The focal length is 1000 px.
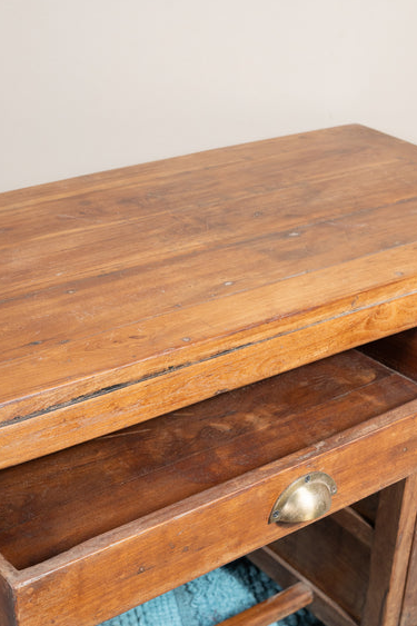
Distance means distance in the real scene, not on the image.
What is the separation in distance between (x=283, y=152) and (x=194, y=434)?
648 mm

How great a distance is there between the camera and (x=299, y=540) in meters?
1.65

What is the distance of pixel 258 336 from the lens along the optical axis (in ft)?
3.63

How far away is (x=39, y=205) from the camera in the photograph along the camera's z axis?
4.63 feet

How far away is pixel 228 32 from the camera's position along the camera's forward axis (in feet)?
5.90

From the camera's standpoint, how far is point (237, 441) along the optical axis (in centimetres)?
113

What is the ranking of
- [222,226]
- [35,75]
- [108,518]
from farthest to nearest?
[35,75]
[222,226]
[108,518]

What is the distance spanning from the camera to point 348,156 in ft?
5.33

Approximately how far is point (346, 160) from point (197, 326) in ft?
2.03

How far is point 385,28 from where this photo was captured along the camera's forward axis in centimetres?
191

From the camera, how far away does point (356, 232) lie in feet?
4.37

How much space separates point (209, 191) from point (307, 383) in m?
0.37

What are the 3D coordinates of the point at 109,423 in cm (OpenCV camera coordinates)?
(-10, 11, 103)

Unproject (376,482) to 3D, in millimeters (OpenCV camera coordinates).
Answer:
(184, 186, 1084)

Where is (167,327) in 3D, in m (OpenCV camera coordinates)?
(-0.04, 0.02, 1.09)

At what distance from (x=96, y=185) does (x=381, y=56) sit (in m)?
0.72

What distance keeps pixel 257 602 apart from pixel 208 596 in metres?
0.09

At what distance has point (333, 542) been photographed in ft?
5.16

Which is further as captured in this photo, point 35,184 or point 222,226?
point 35,184

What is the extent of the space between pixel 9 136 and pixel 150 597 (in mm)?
990

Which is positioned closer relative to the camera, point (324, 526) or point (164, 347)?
point (164, 347)

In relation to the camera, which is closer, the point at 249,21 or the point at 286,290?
the point at 286,290

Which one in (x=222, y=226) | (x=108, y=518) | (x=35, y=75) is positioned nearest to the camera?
(x=108, y=518)
